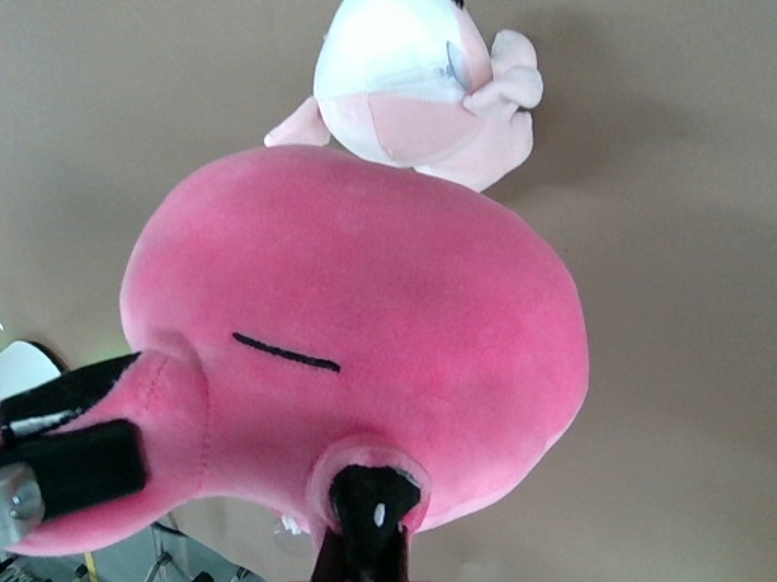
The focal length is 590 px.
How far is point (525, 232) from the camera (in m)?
0.19
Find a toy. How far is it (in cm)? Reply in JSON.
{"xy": [412, 92], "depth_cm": 30.7}
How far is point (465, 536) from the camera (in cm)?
66.2
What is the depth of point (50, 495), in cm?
15.3
